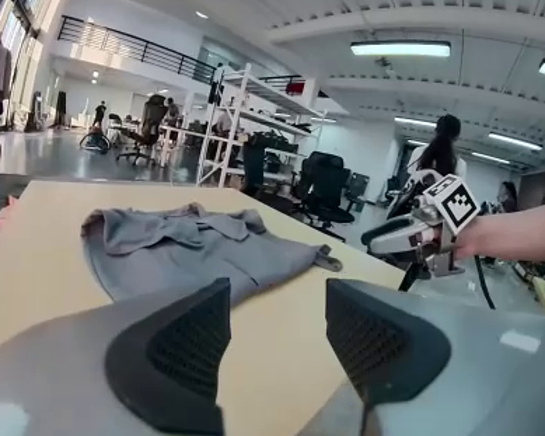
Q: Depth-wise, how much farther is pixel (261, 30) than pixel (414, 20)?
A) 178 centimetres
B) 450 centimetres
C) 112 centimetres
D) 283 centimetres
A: C)
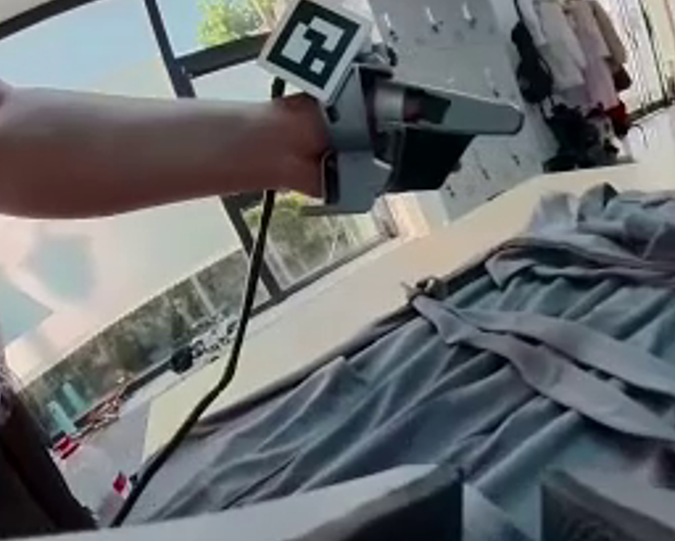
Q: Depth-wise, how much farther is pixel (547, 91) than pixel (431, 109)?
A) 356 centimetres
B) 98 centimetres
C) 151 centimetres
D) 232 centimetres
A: D)
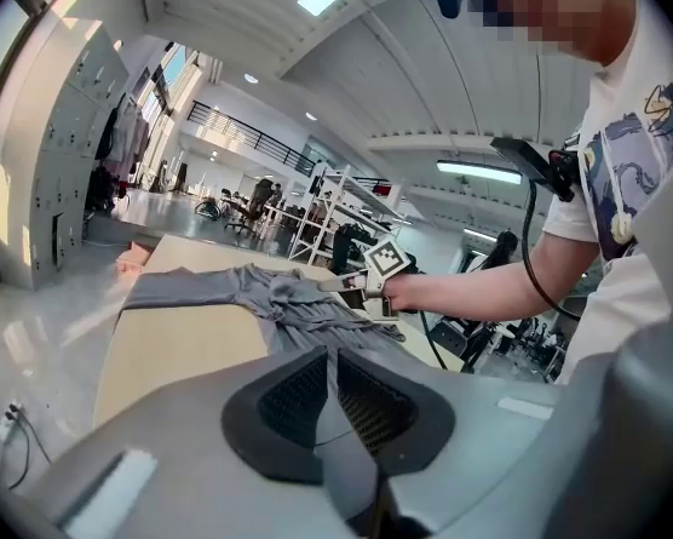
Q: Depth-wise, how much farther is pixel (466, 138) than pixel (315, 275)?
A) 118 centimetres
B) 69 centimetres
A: B)
